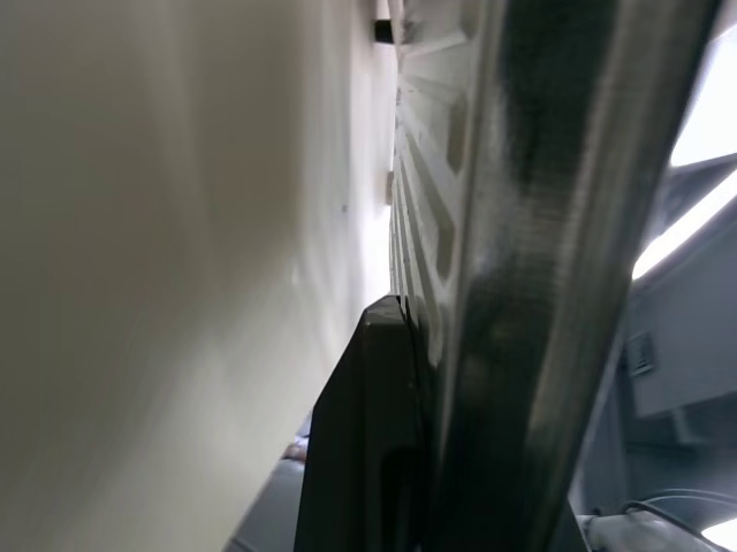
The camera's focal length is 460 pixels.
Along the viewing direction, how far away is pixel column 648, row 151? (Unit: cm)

It's about 4.4 centimetres away.

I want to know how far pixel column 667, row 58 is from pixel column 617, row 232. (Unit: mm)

Close to 17 millimetres.

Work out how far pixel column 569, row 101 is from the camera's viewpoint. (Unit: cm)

4.4 centimetres or so.

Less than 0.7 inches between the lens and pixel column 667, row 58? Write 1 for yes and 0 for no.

0

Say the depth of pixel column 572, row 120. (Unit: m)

About 0.044 metres.

